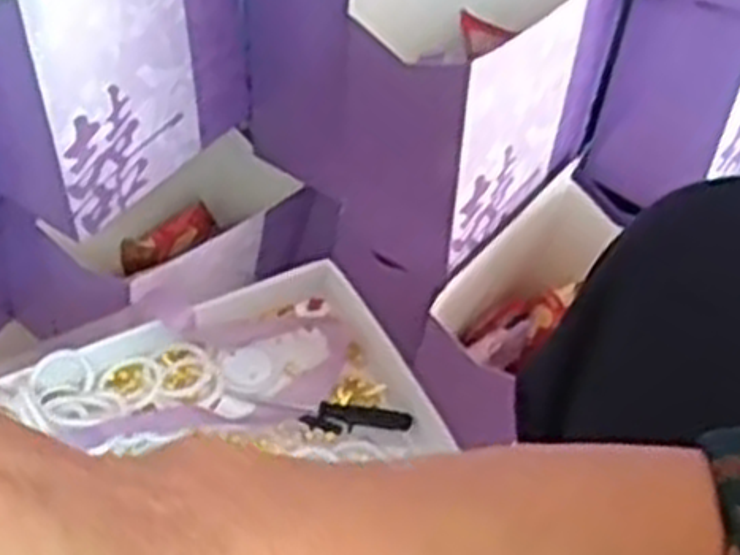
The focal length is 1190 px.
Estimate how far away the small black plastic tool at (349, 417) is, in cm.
57.0
